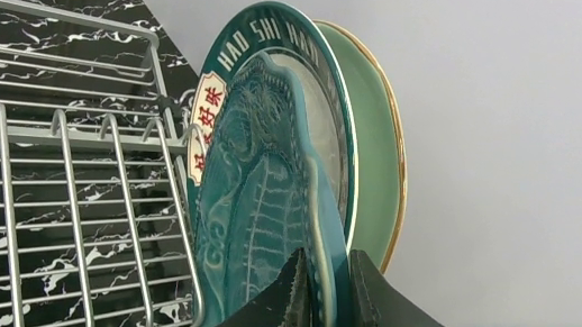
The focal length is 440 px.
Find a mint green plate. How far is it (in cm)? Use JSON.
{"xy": [380, 137], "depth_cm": 21.4}
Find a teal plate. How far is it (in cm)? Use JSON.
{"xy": [265, 199], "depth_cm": 20.0}
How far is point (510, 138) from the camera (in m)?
0.437
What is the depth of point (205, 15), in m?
0.617
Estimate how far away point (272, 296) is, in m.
0.100
